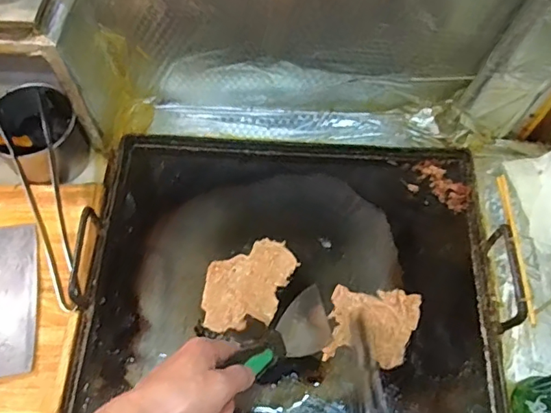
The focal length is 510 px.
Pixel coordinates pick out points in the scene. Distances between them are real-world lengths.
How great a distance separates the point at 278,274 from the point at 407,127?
0.954 feet

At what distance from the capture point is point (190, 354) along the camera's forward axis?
1.424 feet

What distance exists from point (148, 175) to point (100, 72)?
257 millimetres

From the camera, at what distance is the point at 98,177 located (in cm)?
70.5

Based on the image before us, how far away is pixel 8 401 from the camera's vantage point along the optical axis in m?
0.55

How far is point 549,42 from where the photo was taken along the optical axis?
0.59 meters

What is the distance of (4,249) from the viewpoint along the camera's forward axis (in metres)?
0.63

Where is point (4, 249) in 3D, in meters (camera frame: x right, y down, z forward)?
(-0.340, 0.054, 0.630)

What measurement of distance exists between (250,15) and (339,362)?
0.43 metres

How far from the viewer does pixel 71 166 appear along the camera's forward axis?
0.70m

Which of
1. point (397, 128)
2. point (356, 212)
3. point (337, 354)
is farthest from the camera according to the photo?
point (397, 128)

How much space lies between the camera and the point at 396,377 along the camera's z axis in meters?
0.61

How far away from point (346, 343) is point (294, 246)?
139 mm

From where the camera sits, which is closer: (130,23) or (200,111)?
(130,23)

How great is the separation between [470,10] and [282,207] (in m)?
0.32

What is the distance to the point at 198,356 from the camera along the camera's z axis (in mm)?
436

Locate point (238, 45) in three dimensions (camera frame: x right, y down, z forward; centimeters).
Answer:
(-4.9, -21.2, 67.5)

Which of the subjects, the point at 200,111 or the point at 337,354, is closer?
the point at 337,354

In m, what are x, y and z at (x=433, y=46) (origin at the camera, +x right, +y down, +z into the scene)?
(0.198, -0.201, 0.652)

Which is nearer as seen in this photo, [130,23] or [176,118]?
[130,23]

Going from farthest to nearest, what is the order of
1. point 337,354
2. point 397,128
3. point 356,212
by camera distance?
point 397,128 > point 356,212 > point 337,354

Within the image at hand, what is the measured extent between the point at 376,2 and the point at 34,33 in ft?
1.26

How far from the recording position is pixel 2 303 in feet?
1.96
